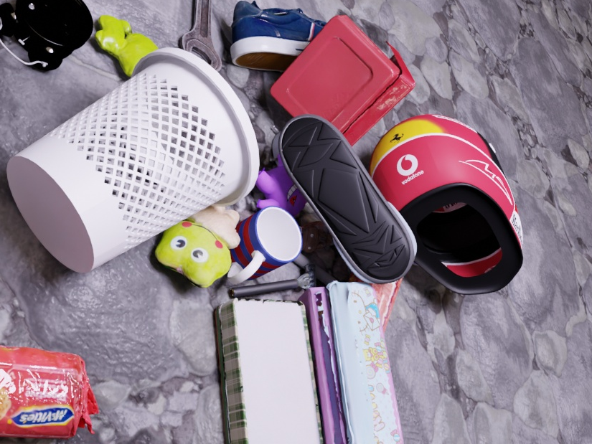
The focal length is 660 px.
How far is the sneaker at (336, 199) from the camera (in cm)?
91.6
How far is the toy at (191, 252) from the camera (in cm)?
78.9
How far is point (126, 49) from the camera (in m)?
0.834
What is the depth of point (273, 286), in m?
0.849
